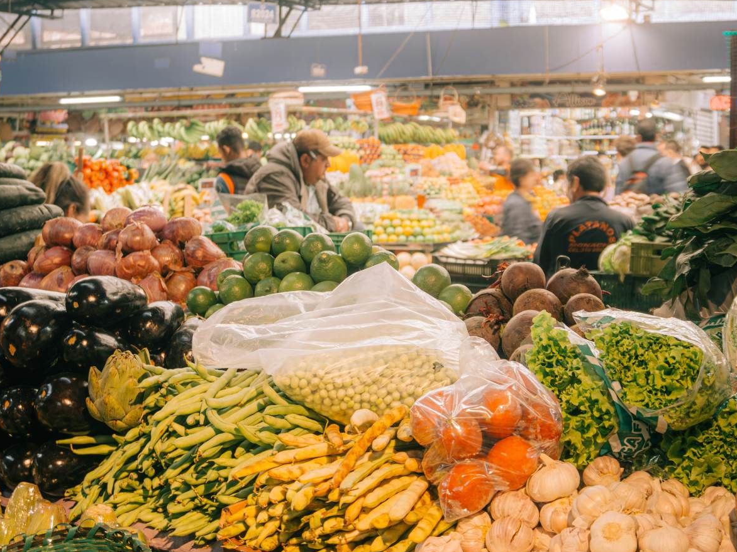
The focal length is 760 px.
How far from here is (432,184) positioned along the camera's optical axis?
33.5 feet

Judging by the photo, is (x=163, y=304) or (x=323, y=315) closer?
(x=323, y=315)

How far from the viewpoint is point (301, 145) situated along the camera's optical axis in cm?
649

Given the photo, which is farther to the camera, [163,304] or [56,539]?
[163,304]

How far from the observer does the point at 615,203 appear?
26.0ft

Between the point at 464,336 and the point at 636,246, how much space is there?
168 cm

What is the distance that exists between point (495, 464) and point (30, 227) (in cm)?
375

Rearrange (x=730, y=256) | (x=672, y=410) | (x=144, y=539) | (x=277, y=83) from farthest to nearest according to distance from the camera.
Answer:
(x=277, y=83), (x=730, y=256), (x=144, y=539), (x=672, y=410)

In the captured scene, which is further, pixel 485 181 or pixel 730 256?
pixel 485 181

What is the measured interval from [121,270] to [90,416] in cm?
119

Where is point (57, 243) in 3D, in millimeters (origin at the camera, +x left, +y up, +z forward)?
(1703, 187, 4455)

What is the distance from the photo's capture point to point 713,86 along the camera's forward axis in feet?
39.5

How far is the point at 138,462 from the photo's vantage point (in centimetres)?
271

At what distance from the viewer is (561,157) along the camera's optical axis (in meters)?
13.4

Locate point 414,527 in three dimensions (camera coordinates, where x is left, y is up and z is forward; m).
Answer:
(-0.12, -0.65, 2.01)

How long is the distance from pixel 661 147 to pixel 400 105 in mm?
4519

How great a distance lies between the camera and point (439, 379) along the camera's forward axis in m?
2.35

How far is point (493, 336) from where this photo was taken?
9.80 feet

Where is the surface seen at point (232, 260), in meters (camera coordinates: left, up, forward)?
(0.72, 0.09, 4.24)

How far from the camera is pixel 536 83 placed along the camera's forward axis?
1374 centimetres

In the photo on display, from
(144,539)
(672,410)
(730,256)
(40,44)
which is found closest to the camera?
(672,410)

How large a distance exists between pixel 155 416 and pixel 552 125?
12132 mm

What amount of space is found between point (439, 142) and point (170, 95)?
6.12 metres
